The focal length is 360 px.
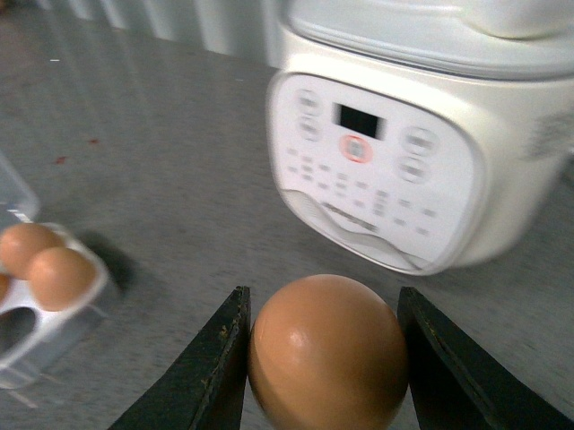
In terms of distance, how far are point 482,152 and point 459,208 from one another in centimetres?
3.8

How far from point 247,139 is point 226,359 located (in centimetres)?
39.2

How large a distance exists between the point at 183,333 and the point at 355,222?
152 mm

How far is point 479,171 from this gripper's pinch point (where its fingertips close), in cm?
12.5

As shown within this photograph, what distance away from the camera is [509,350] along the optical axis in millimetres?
236

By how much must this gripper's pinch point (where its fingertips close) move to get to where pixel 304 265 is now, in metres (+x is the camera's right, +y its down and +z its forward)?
(0.006, 0.016, 0.199)

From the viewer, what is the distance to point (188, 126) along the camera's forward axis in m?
0.474

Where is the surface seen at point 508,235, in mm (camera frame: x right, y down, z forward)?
(120, 9, 192)

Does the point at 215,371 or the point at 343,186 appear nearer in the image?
the point at 215,371

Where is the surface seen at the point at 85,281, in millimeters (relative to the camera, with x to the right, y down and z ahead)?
(-141, 44, 248)

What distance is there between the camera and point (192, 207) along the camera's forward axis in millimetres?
362

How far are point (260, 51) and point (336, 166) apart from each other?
0.441 metres

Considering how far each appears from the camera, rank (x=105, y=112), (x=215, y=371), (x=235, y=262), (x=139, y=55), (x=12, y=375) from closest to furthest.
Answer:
(x=215, y=371)
(x=12, y=375)
(x=235, y=262)
(x=105, y=112)
(x=139, y=55)

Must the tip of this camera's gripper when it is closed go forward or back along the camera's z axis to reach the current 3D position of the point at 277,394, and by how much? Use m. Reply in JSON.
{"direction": "back", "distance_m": 0.023}

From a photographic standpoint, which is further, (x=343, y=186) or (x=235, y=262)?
(x=235, y=262)

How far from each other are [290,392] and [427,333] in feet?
0.106

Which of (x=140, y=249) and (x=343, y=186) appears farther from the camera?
(x=140, y=249)

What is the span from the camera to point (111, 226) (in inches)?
13.83

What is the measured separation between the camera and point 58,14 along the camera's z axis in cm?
94.0

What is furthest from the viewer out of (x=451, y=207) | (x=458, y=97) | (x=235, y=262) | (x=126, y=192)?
(x=126, y=192)

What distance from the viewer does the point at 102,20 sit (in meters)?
0.837

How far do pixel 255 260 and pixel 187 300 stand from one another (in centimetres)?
6.4

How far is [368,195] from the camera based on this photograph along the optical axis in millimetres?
237

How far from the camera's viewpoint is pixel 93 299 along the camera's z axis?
254 mm

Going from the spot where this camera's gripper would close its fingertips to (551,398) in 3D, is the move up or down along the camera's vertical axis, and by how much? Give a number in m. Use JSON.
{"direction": "down", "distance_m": 0.086}

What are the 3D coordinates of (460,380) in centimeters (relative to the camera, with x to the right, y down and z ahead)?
(3.2, 3.0, 6.5)

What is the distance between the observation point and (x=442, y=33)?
17.7cm
